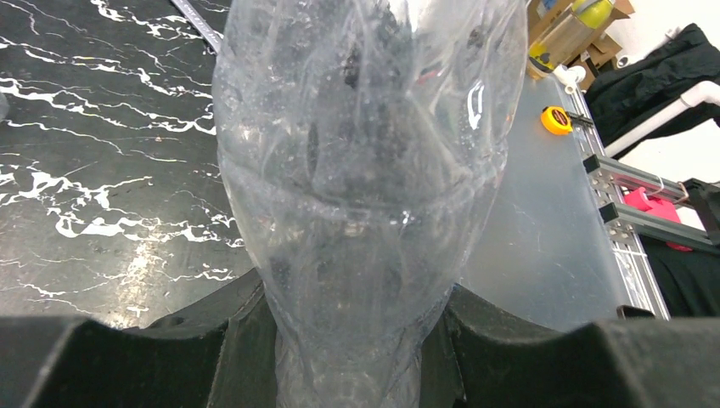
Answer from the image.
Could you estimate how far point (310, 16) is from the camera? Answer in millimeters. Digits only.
67

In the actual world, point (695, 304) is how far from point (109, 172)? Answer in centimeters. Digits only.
93.4

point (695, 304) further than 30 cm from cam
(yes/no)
Yes

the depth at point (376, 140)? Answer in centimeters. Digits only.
6.8

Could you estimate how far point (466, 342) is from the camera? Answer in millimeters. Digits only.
63

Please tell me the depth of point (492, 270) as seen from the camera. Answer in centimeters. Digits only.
49.2

